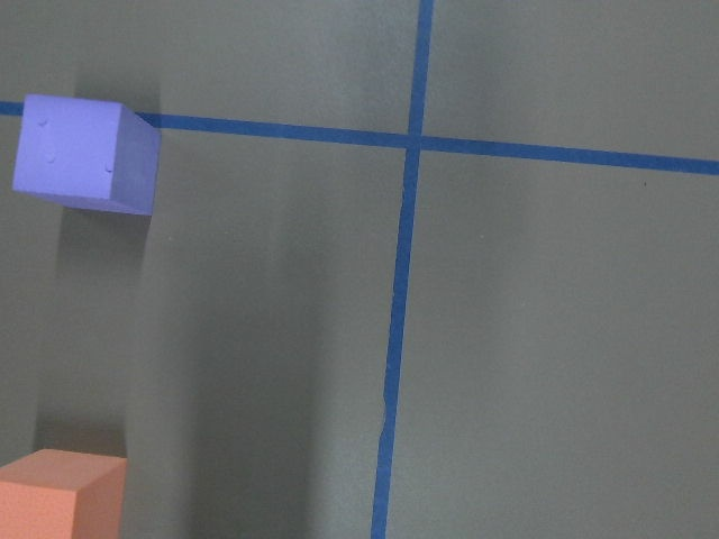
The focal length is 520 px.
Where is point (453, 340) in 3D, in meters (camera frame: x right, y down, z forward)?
(0.065, 0.051, 0.362)

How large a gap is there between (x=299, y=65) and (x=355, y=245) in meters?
0.137

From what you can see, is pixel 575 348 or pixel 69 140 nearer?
pixel 69 140

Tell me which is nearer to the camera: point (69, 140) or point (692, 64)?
point (69, 140)

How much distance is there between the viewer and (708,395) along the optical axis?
0.356 meters

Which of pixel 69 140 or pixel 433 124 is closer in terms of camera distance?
pixel 69 140

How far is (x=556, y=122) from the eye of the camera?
0.370 m

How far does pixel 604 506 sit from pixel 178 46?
444mm

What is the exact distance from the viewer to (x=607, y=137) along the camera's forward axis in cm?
36.8

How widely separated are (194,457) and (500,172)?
294mm

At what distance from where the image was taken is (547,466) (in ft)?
1.167

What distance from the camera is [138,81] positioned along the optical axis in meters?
0.378

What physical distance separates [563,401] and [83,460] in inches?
12.97

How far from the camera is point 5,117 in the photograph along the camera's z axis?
37.9 cm

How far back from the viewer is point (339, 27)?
0.377 m

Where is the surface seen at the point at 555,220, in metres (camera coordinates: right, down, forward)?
(0.138, -0.033, 0.366)

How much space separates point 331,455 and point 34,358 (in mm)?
222

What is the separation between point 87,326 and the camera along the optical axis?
36.8cm

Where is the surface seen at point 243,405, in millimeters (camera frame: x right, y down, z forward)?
(-81, 97, 362)

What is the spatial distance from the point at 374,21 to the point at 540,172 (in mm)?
162

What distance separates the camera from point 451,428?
359mm
